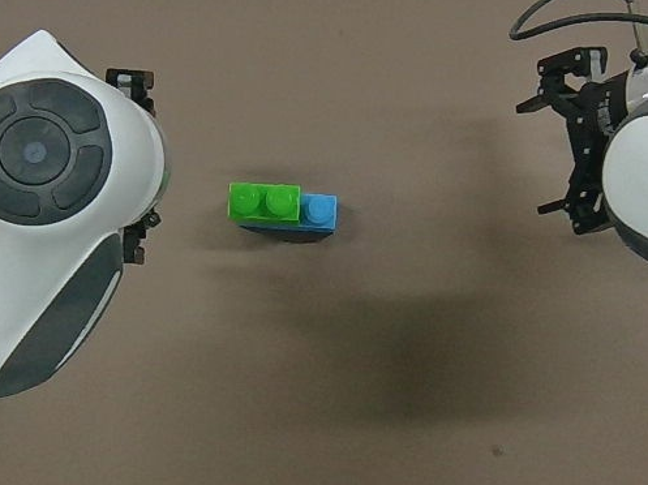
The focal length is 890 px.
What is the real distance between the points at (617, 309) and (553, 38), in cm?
27.1
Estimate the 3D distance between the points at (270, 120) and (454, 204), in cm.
19.7
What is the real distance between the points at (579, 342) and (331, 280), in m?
0.242
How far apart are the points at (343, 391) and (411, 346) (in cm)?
7.7
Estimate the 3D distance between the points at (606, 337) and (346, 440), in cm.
26.5
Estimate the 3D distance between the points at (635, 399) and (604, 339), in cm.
6.3
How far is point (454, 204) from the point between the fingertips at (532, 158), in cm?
9.2
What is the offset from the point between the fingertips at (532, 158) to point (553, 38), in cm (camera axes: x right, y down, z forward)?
3.7, -12.3, 7.1
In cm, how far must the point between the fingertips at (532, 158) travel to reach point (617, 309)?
17.2
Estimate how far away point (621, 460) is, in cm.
83.7
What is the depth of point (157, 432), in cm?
84.2
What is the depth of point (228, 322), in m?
0.848
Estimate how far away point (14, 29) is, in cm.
88.2
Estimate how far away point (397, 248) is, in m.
0.854
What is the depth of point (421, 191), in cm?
85.9
